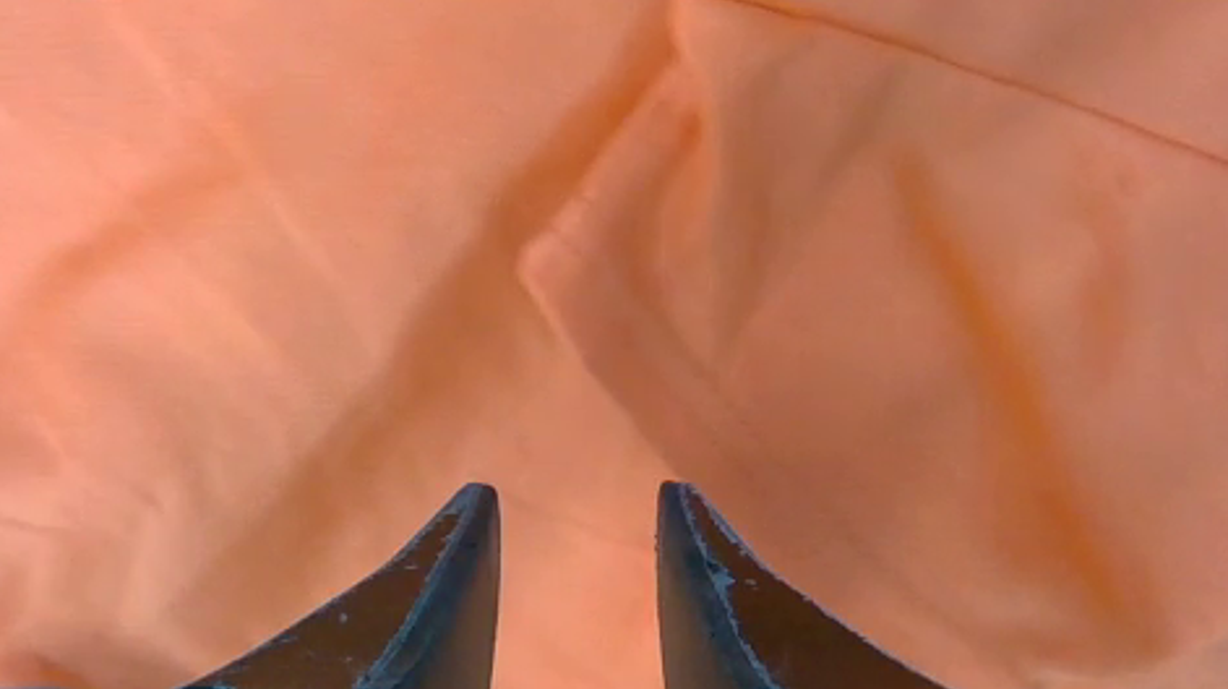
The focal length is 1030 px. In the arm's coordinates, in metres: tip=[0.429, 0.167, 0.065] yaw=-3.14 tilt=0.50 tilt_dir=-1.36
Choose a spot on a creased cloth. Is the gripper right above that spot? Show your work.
Creased cloth: at (290, 123)
Going straight down, the gripper lands at: (608, 381)
Error right in the picture ~ -0.058 m
Error up in the picture ~ 0.046 m
Picture right, in the arm's axes = (cos(yaw), sin(yaw)) = (cos(-3.14), sin(-3.14)) = (-1.000, -0.002)
Picture up, in the arm's axes = (-sin(yaw), cos(yaw)) = (0.002, -1.000)
Move = error right * picture right + error up * picture up = -0.058 * (-1.000, -0.002) + 0.046 * (0.002, -1.000) = (0.058, -0.046) m
Goal = tip + move = (0.429, 0.167) + (0.058, -0.046) = (0.487, 0.121) m
Length of the move = sqrt(0.058**2 + (-0.046)**2) = 0.074 m
Lined up (within 0.02 m)? 0.074 >= 0.02, so no
